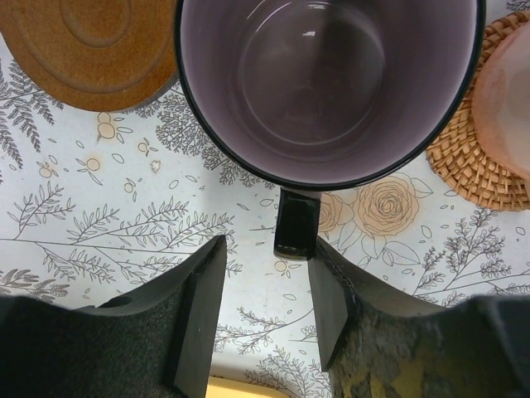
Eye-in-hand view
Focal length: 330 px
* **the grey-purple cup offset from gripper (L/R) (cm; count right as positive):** 2.9
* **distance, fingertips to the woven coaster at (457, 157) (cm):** 12.2
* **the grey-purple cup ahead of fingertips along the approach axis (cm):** 7.5
